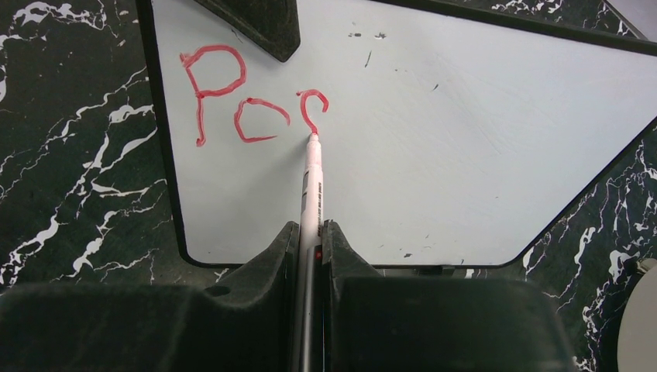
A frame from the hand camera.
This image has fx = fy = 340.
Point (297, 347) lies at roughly 10 centimetres from the camera.
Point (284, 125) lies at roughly 18 centimetres from the camera.
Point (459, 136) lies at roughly 21 centimetres from the camera.
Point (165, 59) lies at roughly 15 centimetres from the camera.
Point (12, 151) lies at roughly 26 centimetres from the camera.
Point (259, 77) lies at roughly 16 centimetres from the camera.
